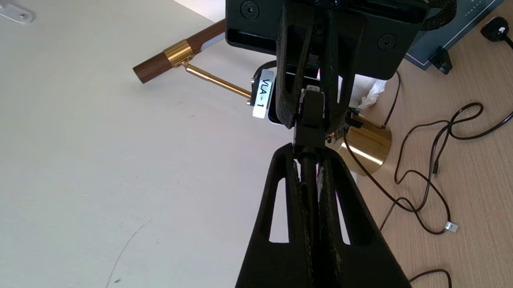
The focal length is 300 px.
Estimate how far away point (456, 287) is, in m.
0.348
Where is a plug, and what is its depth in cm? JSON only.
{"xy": [495, 30], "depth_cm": 43.0}
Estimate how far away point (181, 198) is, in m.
0.495
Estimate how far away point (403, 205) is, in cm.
49.0
